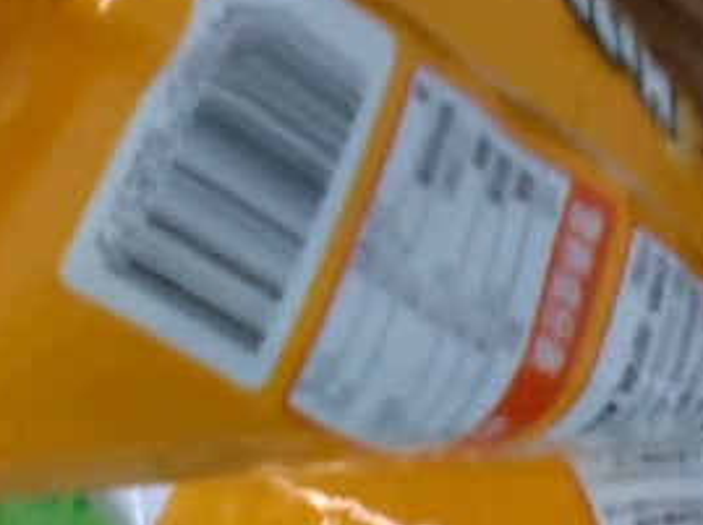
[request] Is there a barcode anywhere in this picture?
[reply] Yes, there is.
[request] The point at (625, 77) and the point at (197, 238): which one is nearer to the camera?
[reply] point at (197, 238)
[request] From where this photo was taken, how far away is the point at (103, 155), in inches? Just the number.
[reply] 7
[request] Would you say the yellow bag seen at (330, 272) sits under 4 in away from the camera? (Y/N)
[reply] N.
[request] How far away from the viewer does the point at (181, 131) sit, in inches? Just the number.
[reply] 7
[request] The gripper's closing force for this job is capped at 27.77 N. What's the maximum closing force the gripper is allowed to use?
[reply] 27.77 N
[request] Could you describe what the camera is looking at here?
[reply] This is a blurry close-up of shiny orange-yellow packaging, tilted at an angle. A white barcode label and a printed table with a red-orange header strip are visible on it. More orange packaging shows along the bottom, with a bit of bright green in the lower left corner.
